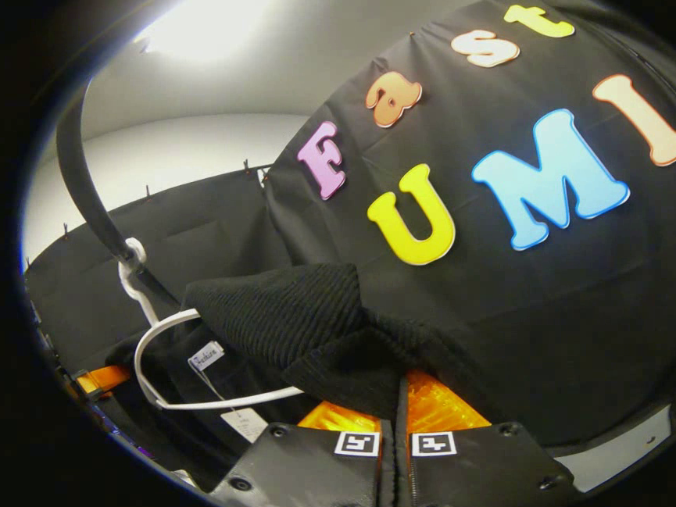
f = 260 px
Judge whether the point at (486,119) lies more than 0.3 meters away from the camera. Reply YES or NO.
YES

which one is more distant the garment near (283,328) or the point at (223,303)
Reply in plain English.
Of the garment near (283,328) and the point at (223,303), the one sitting further away is the point at (223,303).

